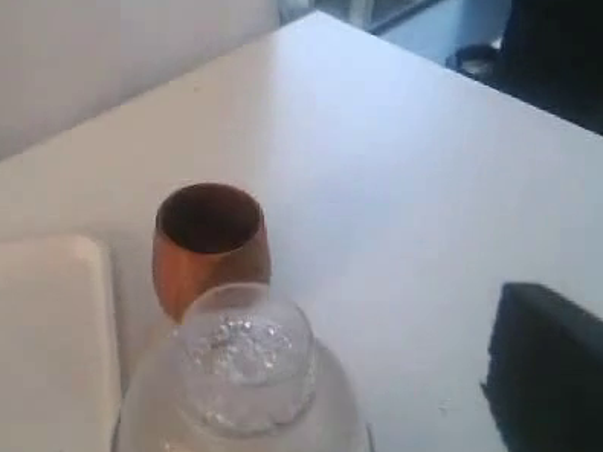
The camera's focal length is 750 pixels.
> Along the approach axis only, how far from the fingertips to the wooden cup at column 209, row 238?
33.7 cm
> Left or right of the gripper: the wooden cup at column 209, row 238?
right
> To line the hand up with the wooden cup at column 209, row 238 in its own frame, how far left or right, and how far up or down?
1.1 cm right / 17.6 cm down
